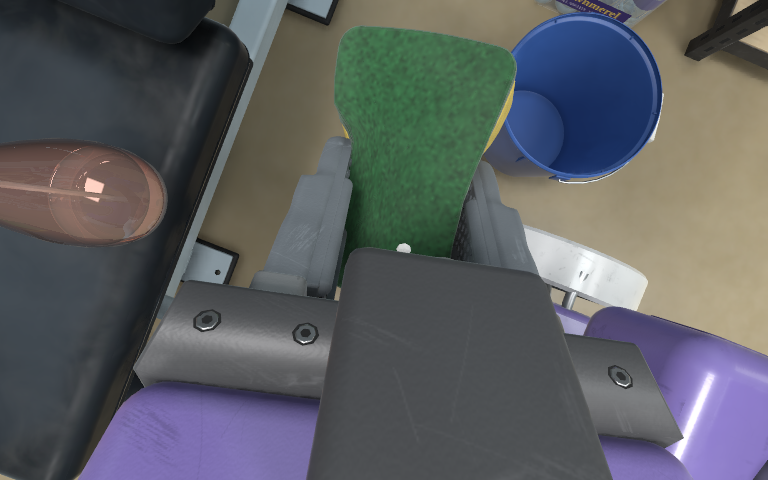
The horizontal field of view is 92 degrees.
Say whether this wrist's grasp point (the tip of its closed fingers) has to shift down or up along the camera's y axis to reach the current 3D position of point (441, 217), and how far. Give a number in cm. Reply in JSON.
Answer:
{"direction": "down", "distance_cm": 1.8}

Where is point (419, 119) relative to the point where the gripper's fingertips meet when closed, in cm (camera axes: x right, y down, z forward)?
(0.4, -1.6, -2.6)

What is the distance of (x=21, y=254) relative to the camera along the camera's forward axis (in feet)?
1.072

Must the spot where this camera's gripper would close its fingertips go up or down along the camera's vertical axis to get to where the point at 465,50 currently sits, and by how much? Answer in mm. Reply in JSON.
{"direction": "up", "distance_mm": 38}

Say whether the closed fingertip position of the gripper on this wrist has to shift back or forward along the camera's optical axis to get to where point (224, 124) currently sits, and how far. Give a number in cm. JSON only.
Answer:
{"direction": "forward", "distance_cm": 21.2}

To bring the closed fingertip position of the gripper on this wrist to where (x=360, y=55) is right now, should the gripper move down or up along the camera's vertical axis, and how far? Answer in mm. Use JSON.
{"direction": "up", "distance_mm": 41}

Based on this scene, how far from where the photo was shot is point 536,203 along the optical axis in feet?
2.965

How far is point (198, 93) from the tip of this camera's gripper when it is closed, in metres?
0.264

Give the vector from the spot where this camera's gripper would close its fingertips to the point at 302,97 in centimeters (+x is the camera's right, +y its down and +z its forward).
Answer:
(-20.0, -30.9, 72.4)

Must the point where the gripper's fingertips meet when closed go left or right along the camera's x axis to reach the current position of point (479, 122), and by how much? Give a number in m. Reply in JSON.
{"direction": "right", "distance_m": 0.023}

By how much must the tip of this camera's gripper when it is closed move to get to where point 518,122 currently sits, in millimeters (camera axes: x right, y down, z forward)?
(312, -254, 736)

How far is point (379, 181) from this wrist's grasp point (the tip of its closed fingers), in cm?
2.2

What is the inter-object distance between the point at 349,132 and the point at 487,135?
0.165 feet

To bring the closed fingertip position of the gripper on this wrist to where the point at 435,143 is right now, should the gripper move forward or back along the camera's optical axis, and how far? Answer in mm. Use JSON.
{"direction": "back", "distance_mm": 28}

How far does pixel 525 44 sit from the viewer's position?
0.650 metres

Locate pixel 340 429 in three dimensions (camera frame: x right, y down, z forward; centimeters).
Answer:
(-0.4, 1.9, 3.7)

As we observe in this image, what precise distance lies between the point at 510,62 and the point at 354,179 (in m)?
0.065

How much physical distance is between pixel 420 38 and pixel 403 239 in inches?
2.76

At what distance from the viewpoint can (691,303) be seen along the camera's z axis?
3.025 feet

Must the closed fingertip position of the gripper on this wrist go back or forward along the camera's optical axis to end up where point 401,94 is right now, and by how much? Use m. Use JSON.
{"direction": "back", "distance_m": 0.024}
